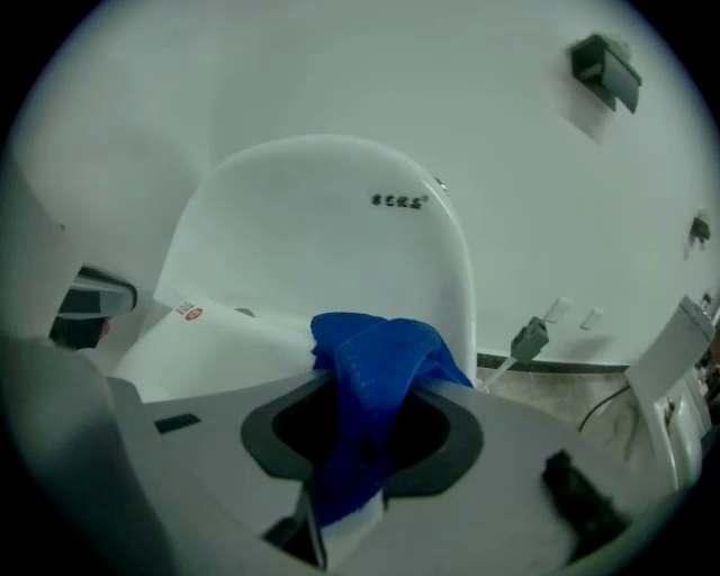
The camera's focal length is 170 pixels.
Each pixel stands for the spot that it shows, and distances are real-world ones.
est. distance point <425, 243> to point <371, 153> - 3.9 inches
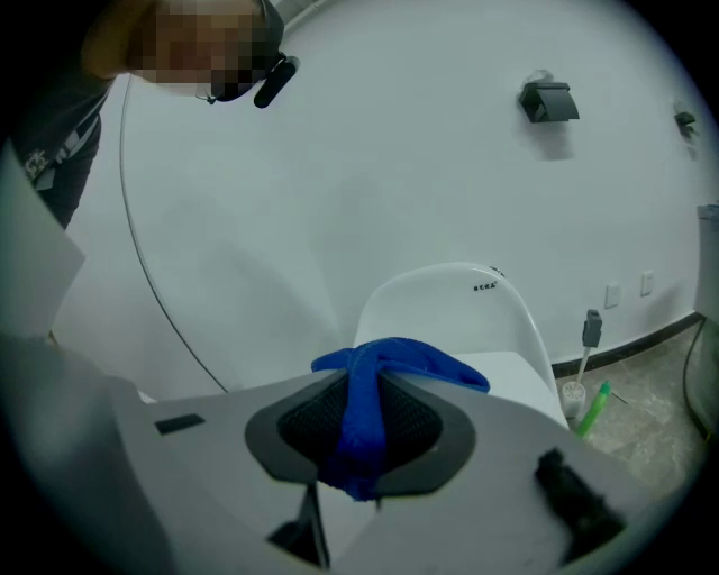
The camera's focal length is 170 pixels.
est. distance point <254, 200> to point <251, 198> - 0.7 inches
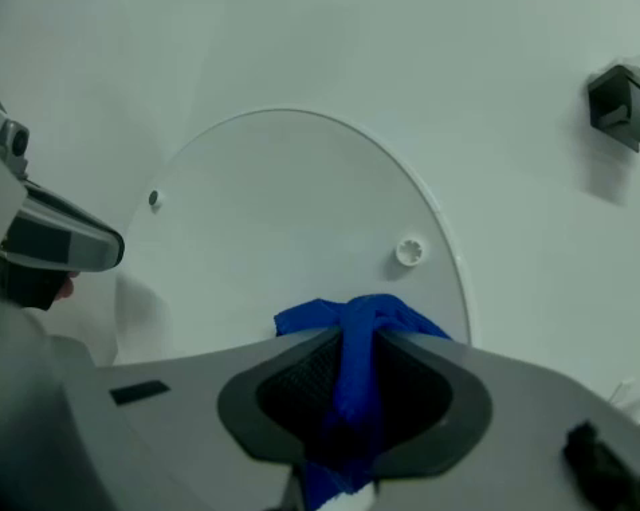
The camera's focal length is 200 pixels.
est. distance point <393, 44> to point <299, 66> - 8.4 inches
